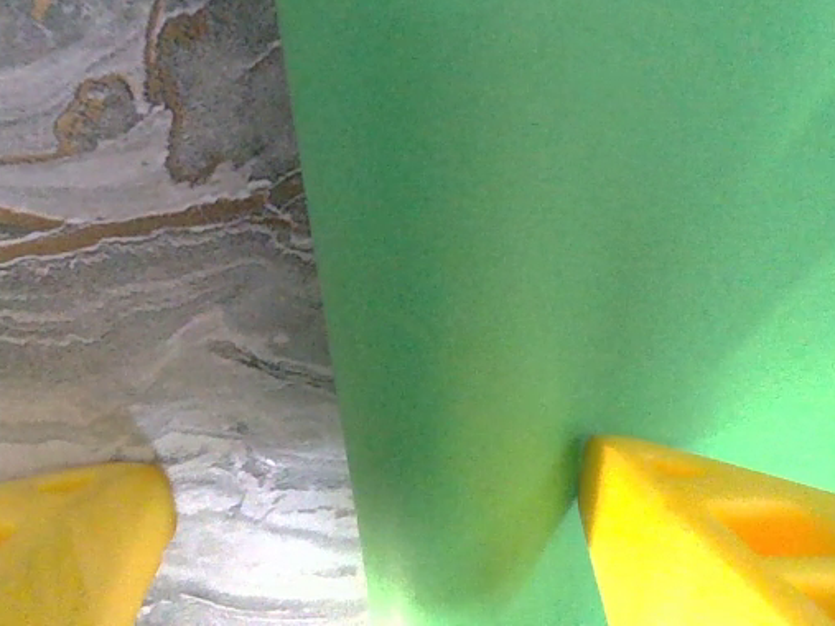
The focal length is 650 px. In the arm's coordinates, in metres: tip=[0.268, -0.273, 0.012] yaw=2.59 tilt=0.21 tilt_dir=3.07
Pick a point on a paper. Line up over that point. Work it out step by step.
Paper: at (557, 165)
Spot straight below the gripper: (358, 474)
Offset right in the picture ≈ 0.023 m
Offset up in the picture ≈ 0.046 m
Picture right, in the arm's axes = (cos(yaw), sin(yaw)) = (cos(2.59), sin(2.59)) = (-0.852, 0.524)
Picture up, in the arm's axes = (-sin(yaw), cos(yaw)) = (-0.524, -0.852)
Move = offset right × picture right + offset up × picture up = 0.023 × (-0.852, 0.524) + 0.046 × (-0.524, -0.852) = (-0.044, -0.027) m
New position = tip + move = (0.268, -0.273) + (-0.044, -0.027) = (0.224, -0.300) m
Length of the move = √((-0.044)² + (-0.027)²) = 0.052 m
Lined up to begin with (within 0.02 m)? 0.052 ≥ 0.02, so no
